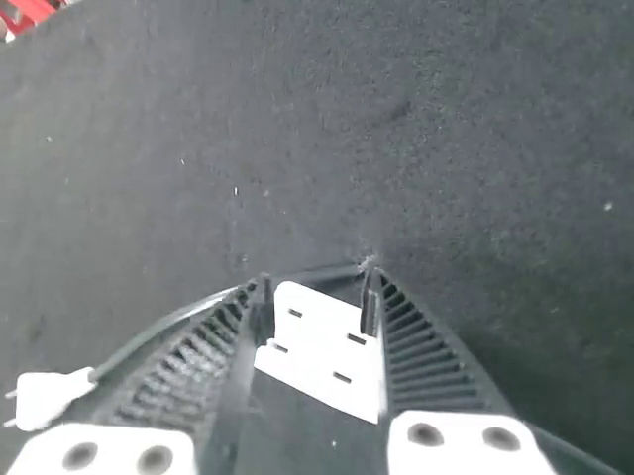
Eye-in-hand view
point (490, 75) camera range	158 mm
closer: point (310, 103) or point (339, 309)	point (339, 309)
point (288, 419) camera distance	155 mm
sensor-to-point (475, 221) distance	146 mm
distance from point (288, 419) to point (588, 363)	94 mm
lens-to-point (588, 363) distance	122 mm
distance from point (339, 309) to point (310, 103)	91 mm
